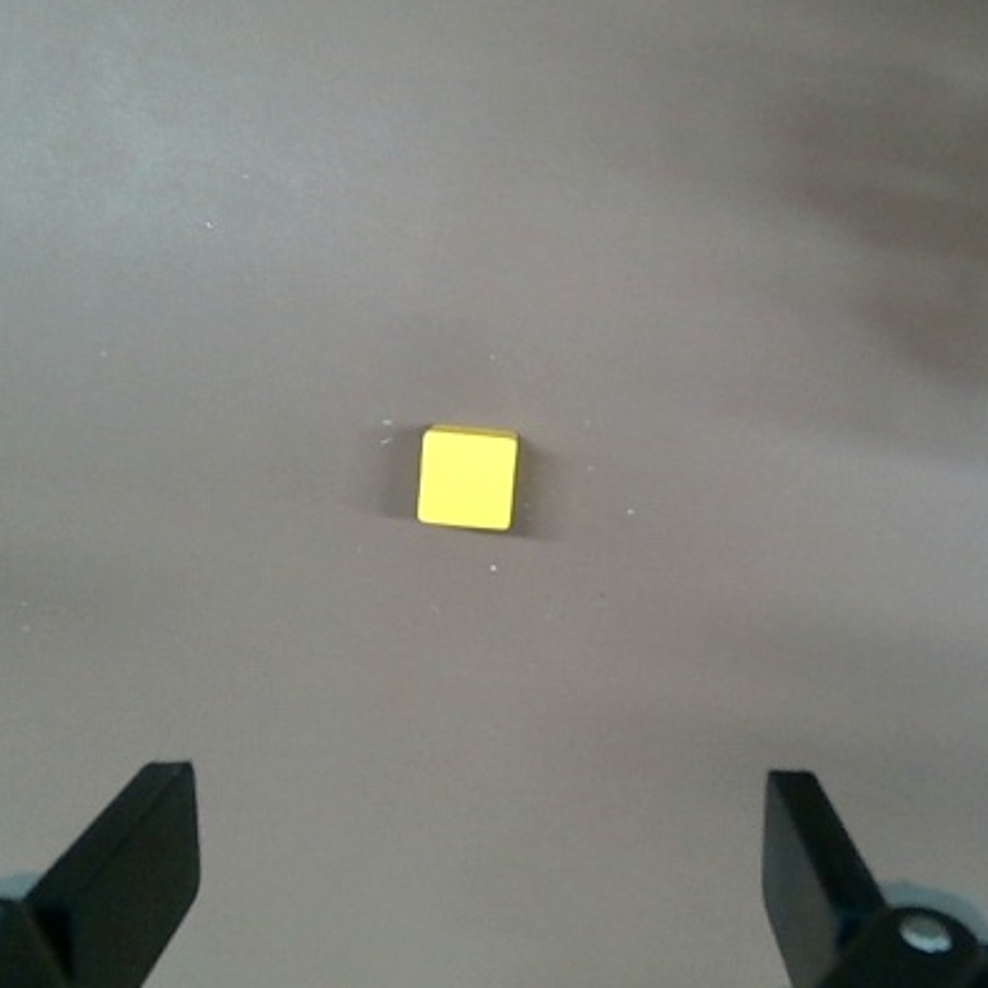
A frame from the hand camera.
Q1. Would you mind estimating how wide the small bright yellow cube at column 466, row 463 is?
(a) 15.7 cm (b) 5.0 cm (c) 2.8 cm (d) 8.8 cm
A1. b

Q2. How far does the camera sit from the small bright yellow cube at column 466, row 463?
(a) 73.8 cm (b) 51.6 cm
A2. b

